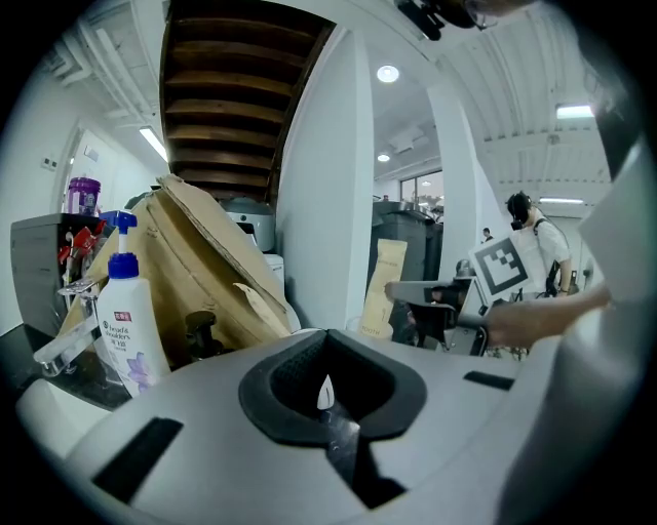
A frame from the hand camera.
**Checking: how far is pixel (368, 149) from my camera right now? (in mm)**
563

**Quick one: depth of pixel (333, 150)? (in mm)**
706

**Tell me how far into the scene pixel (274, 162) sits, measured from the camera. (in mm)**
1527

